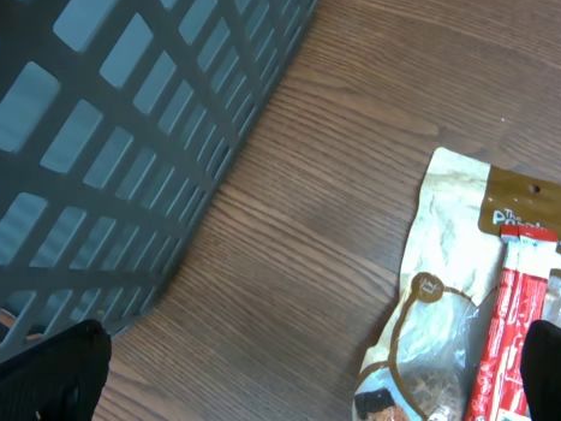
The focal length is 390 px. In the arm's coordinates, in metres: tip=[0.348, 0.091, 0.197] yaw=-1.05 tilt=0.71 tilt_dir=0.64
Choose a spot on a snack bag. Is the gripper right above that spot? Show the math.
Snack bag: at (479, 197)
Spot straight below the gripper: (333, 319)
Offset right in the picture: about 0.109 m
Offset up in the picture: about 0.090 m
Picture right, in the arm's axes = (cos(yaw), sin(yaw)) = (cos(-1.05), sin(-1.05)) = (0.498, -0.867)
Picture up, in the arm's axes = (-sin(yaw), cos(yaw)) = (0.867, 0.498)
Move = offset right * picture right + offset up * picture up = 0.109 * (0.498, -0.867) + 0.090 * (0.867, 0.498) = (0.132, -0.050) m
New position = tip + move = (0.348, 0.091) + (0.132, -0.050) = (0.480, 0.041) m
Distance to move = sqrt(0.132^2 + (-0.050)^2) = 0.141 m
Lined up (within 0.02 m)? 0.141 >= 0.02, so no
